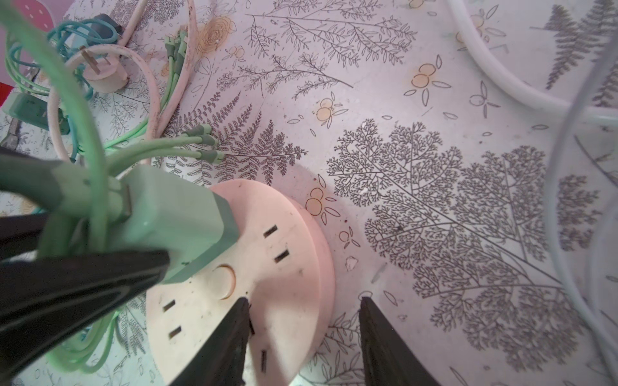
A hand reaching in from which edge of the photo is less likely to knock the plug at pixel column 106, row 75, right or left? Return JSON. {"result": "right"}
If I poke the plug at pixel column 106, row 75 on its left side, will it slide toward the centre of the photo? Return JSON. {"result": "yes"}
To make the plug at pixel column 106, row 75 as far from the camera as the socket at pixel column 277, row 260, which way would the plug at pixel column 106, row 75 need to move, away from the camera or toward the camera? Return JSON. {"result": "toward the camera"}
